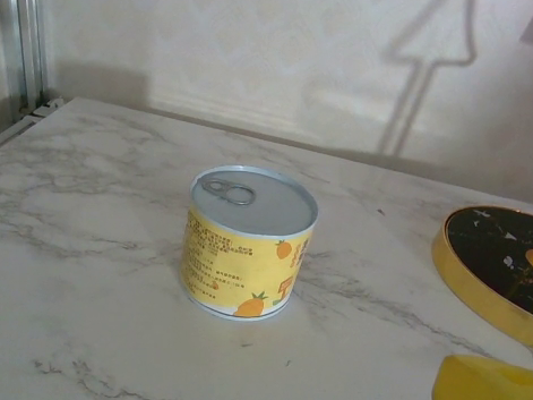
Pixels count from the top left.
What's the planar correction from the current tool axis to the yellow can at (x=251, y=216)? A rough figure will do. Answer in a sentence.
The in-plane displacement from the gripper axis to the yellow can at (x=251, y=216) amounts to 2 cm to the right and 4 cm down.
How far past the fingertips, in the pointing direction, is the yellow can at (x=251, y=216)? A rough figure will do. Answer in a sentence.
The approach-axis offset between the TCP and the yellow can at (x=251, y=216) is 15 cm.
